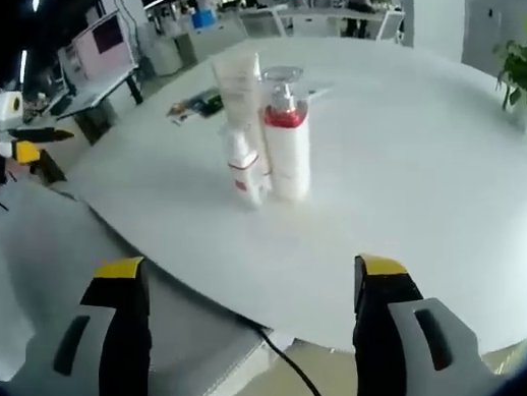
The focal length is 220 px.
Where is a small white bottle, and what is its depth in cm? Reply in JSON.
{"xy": [243, 158], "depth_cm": 22.1}
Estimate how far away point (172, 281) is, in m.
0.23
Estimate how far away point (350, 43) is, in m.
0.80
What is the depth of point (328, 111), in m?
0.42
